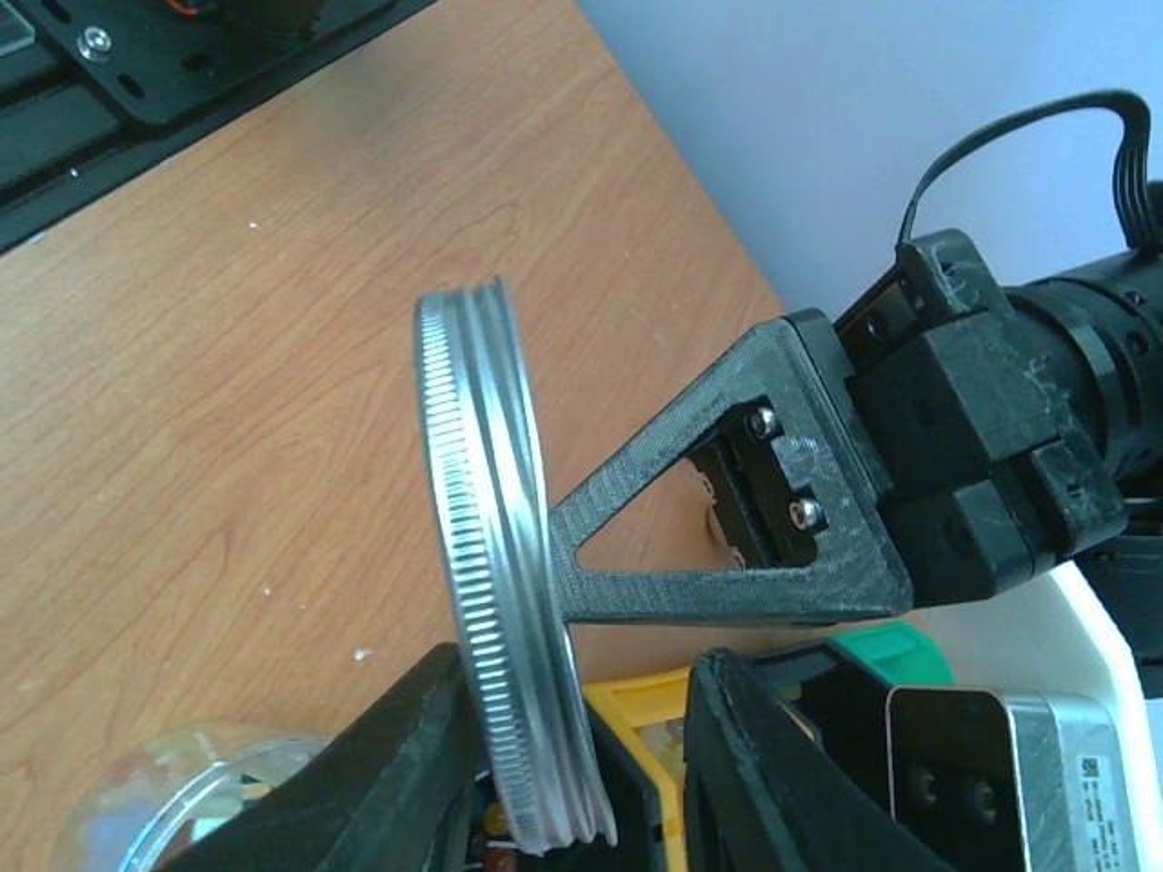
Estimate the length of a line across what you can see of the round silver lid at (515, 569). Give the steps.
Actual span ≈ 1.2 cm
Opposite edges: (450, 582), (552, 562)
Apparent span = √((552 − 450)² + (582 − 562)²) = 104 px
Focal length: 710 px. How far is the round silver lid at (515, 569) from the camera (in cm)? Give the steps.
Depth = focal length × actual span / apparent span = 710 × 1.2 / 104 = 8.2 cm
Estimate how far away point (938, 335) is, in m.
0.131
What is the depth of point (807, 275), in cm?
66.4
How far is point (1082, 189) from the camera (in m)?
0.529
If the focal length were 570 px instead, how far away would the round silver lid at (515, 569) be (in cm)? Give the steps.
Depth = focal length × actual span / apparent span = 570 × 1.2 / 104 = 6.6 cm
